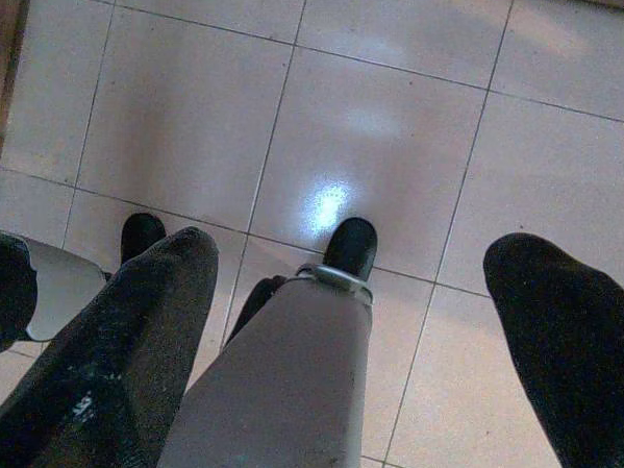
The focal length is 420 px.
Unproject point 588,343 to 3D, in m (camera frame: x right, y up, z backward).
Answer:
(0.044, -0.017, -0.065)

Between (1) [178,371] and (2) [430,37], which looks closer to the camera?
(1) [178,371]

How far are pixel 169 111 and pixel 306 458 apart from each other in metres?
0.625

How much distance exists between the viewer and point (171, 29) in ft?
2.081

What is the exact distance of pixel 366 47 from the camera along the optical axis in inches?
24.11

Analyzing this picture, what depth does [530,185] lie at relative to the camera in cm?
61.5

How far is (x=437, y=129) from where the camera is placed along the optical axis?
612 mm

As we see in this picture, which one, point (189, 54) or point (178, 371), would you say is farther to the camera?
point (189, 54)

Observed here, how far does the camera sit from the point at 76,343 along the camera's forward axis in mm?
62

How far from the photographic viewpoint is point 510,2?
23.23 inches

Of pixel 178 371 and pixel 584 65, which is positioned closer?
pixel 178 371

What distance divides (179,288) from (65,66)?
73.6 centimetres

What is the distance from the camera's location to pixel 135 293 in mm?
70

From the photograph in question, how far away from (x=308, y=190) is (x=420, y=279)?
0.221m

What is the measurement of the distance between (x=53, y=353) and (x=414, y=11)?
0.668m

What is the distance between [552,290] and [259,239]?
59.9 centimetres

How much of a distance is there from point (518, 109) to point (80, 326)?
2.180 feet

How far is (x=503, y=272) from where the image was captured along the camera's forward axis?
0.094 m

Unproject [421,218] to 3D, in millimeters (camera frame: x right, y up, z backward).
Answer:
(167, 25, -631)

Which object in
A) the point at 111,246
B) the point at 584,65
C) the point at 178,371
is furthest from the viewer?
the point at 111,246

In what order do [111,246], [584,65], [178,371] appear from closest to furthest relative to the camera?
[178,371] < [584,65] < [111,246]

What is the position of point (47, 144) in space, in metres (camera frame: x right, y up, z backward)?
(-0.432, 0.147, -0.678)

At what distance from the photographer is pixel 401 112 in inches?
24.21
